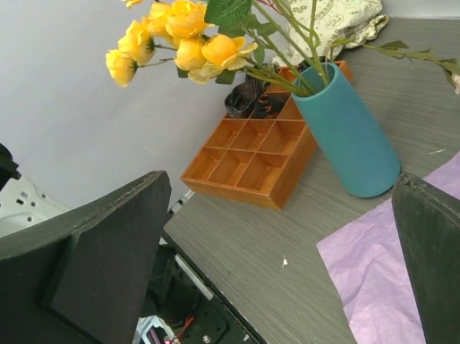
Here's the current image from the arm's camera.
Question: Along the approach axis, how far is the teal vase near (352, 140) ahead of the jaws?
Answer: Approximately 9.8 inches.

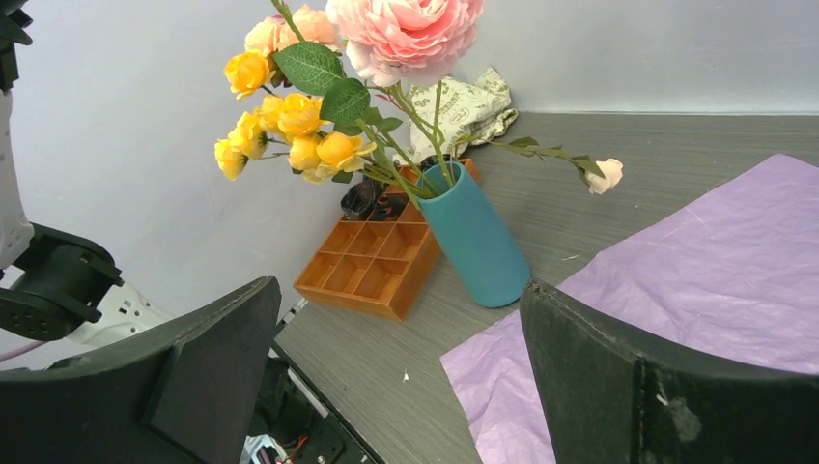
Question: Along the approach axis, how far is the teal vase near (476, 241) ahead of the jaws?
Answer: Approximately 9.8 inches.

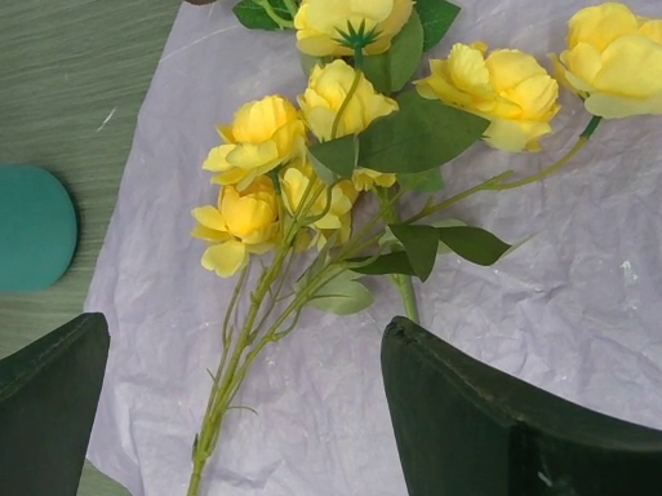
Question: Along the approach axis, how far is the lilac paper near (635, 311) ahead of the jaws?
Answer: Approximately 2.4 inches.

